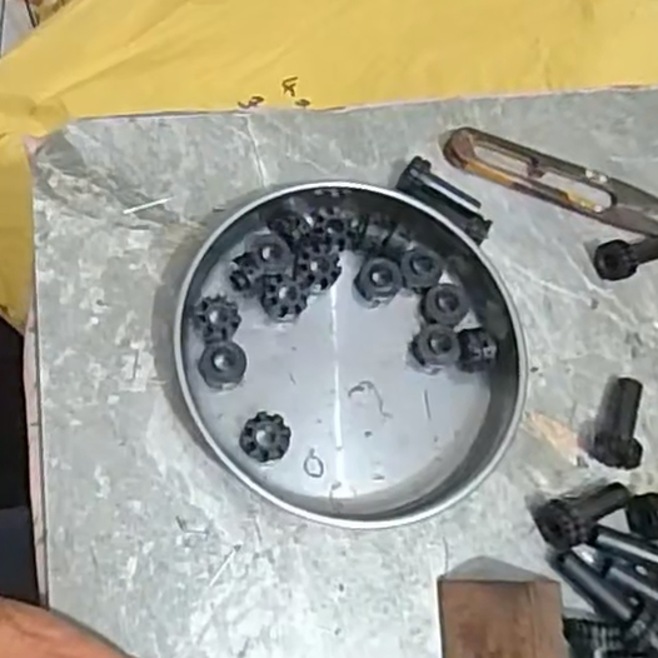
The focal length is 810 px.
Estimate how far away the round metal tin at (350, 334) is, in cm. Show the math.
Edges: (173, 354), (526, 354)
Physical span ~ 15.0 cm
Span in pixels = 526 - 173 = 353 px
Depth = focal length * physical span / span in pixels = 810 * 15.0 / 353 = 34.4 cm
